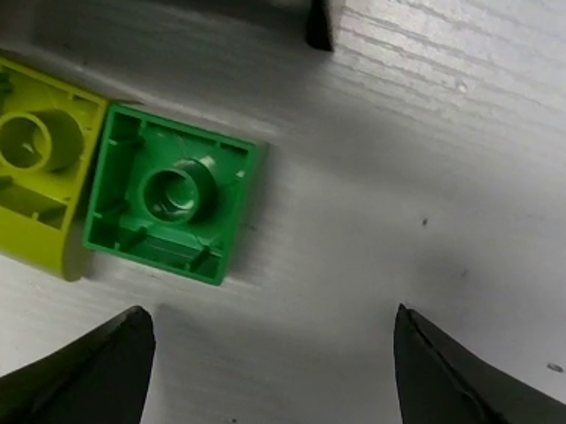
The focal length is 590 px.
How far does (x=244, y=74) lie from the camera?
0.144 meters

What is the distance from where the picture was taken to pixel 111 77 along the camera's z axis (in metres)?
0.147

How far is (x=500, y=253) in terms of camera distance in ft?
0.475

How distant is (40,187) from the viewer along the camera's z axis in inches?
5.47

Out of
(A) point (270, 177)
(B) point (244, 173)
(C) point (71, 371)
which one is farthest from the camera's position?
(A) point (270, 177)

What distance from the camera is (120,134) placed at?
0.128 metres

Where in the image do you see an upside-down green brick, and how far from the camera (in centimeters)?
(173, 194), 13.5 centimeters

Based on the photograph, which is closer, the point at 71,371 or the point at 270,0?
the point at 71,371

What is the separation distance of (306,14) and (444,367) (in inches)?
3.36

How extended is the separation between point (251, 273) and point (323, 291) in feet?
0.061

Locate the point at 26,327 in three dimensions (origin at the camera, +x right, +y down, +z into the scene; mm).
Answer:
(-70, 31, 160)

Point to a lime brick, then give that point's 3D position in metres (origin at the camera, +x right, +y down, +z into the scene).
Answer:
(17,158), at (-0.058, -0.012, 0.133)

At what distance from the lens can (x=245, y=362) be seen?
0.156 metres

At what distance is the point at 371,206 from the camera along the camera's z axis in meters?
0.146

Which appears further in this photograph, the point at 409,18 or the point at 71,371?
the point at 409,18

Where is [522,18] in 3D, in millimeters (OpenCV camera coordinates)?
(54, -44, 136)

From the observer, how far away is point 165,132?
0.433 feet

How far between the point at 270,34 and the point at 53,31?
52 millimetres

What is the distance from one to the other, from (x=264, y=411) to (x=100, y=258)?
5.9cm
